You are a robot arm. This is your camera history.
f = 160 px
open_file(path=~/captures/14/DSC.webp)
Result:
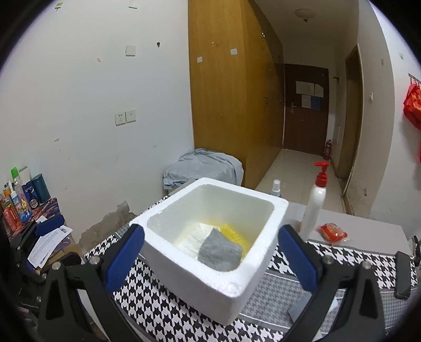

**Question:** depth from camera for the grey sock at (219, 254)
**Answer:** About 25.9 cm.

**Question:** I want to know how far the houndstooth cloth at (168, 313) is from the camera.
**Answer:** About 20.7 cm.

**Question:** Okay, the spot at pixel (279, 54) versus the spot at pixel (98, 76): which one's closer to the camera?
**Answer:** The spot at pixel (98, 76).

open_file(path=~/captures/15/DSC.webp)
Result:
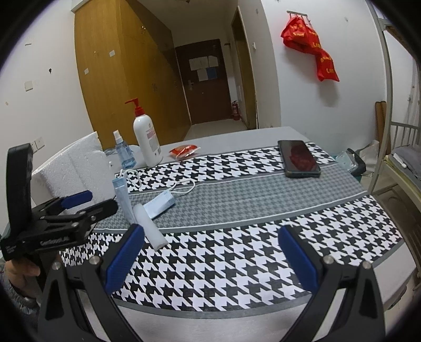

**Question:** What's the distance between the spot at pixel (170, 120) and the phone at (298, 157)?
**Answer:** About 234.9 cm.

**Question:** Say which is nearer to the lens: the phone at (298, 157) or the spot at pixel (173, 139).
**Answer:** The phone at (298, 157).

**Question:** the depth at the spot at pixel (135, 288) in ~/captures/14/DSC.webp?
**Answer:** About 24.7 cm.

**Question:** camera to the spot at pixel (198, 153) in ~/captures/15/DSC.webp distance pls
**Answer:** About 45.2 cm.

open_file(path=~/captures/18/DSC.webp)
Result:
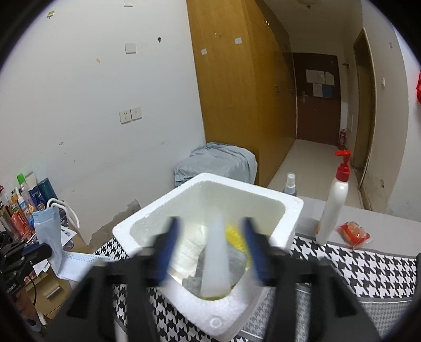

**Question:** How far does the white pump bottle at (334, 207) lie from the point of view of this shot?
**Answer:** About 22.5 cm.

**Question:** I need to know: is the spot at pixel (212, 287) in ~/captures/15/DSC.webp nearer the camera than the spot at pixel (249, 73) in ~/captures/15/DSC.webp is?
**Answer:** Yes.

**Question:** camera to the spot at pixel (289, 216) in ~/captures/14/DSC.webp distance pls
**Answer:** About 43.0 cm.

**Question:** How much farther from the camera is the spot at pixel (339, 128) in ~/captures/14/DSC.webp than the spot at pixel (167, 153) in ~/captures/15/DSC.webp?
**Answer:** 170.2 cm.

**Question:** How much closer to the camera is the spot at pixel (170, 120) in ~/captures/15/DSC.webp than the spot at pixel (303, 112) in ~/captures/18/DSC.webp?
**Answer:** 59.7 cm.

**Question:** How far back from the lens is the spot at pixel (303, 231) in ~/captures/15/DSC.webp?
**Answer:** About 18.4 cm.

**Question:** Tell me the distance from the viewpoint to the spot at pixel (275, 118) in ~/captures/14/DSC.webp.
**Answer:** About 242.1 cm.

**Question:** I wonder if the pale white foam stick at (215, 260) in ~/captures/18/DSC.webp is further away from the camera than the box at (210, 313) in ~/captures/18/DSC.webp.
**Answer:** Yes.

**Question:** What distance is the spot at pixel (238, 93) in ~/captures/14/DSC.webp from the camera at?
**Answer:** About 123.8 cm.

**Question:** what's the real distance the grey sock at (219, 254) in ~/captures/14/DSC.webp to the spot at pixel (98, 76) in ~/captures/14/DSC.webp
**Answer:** About 117.3 cm.

